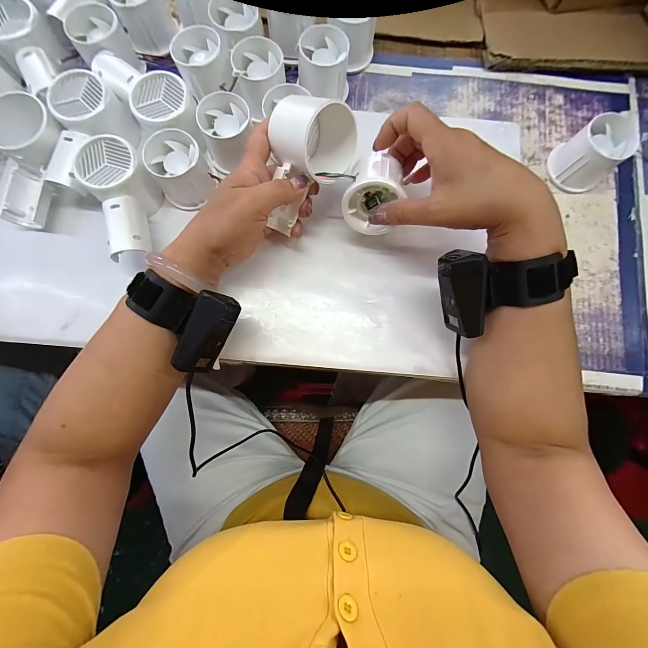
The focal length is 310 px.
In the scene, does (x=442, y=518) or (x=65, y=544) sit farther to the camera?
(x=442, y=518)

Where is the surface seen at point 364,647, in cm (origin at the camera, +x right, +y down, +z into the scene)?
(2.3, 18.1, 17.1)

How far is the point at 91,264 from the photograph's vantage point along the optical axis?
31.7 cm

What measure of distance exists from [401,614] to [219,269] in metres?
0.277

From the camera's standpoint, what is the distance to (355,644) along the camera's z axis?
172 millimetres

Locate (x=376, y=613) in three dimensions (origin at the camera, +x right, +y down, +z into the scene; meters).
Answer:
(0.032, 0.175, 0.186)

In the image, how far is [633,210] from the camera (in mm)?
336

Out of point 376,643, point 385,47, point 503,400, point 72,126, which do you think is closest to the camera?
point 376,643

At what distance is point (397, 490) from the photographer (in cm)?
40.7

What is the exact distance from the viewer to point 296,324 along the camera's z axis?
1.024ft

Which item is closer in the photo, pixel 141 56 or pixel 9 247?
pixel 9 247

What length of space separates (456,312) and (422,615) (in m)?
0.201

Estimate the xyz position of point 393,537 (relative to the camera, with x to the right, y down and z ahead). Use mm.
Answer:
(51, 158, 227)

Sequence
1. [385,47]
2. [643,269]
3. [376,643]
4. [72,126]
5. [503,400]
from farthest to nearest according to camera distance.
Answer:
[385,47] → [643,269] → [72,126] → [503,400] → [376,643]

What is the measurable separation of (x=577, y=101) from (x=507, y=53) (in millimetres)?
101

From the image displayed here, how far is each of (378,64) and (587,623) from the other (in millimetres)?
514

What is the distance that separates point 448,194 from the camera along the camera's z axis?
0.751ft

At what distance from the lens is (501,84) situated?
0.357 meters

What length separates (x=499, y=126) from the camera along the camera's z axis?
13.79 inches

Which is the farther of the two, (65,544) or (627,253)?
(627,253)

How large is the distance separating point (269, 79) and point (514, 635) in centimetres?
47.3

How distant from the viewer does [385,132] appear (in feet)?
0.847

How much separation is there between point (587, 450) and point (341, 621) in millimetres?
229
